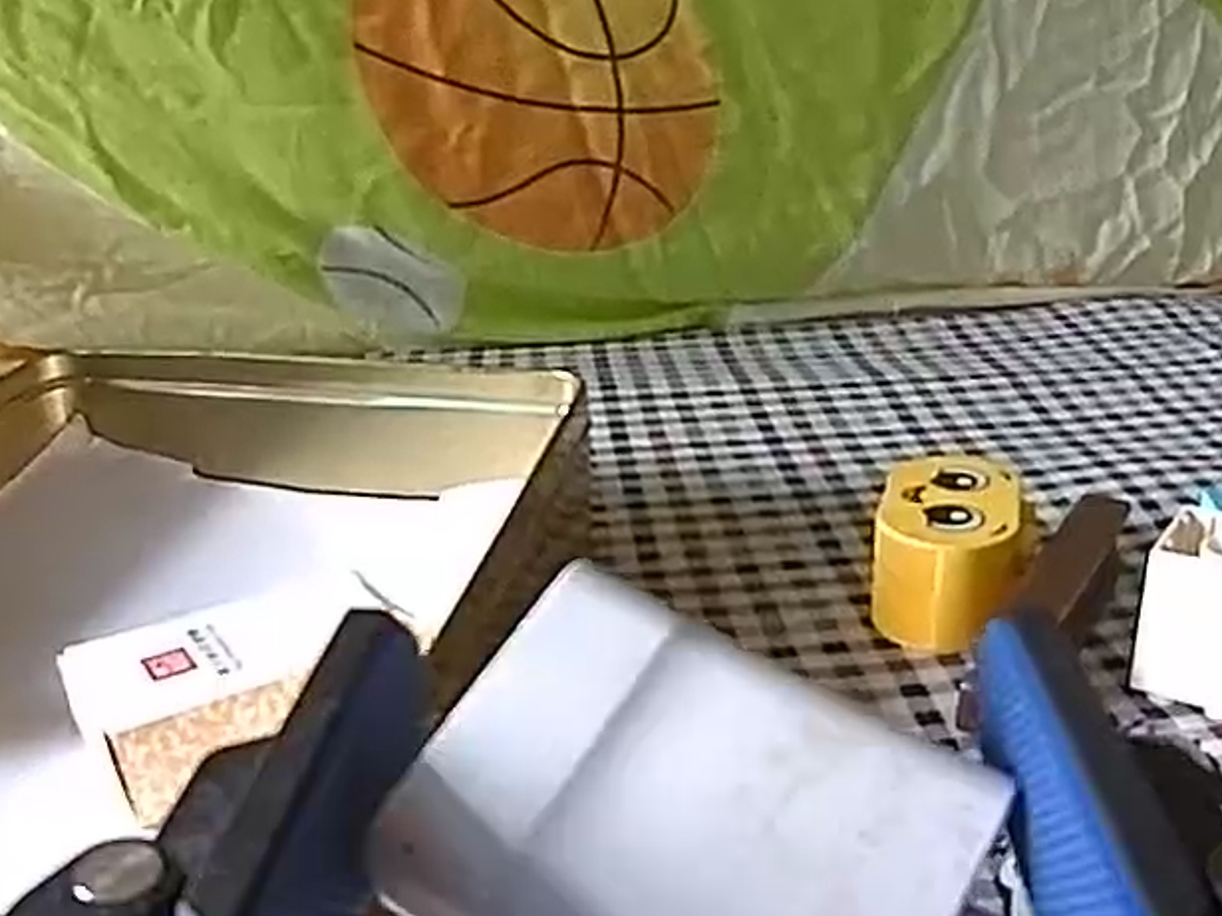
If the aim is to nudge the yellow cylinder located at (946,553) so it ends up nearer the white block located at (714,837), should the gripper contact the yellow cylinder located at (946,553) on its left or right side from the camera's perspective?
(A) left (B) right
(B)

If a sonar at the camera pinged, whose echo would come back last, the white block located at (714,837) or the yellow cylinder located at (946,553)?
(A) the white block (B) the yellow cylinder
(B)

